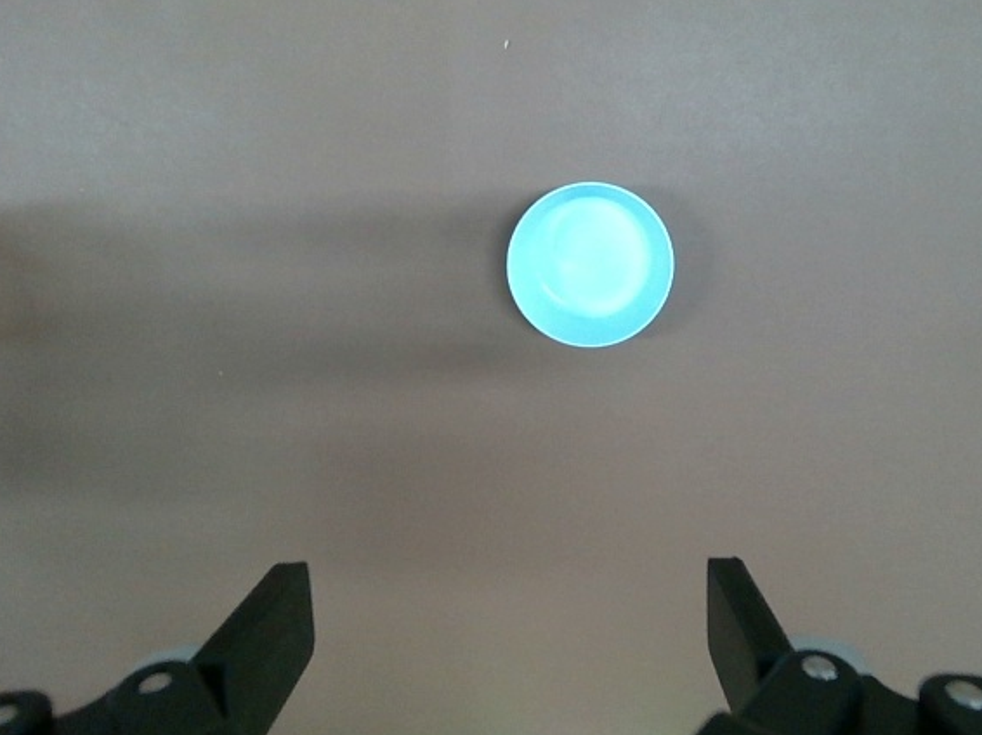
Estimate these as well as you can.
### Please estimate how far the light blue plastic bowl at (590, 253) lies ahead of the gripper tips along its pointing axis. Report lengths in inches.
approximately 14.1 in

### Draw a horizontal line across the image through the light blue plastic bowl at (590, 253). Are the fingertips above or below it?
below

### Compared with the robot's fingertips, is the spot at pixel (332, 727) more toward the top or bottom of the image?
bottom

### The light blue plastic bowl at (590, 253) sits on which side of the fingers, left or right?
right

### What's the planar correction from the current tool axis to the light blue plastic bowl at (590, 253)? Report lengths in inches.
1.6 in right, then 2.9 in up

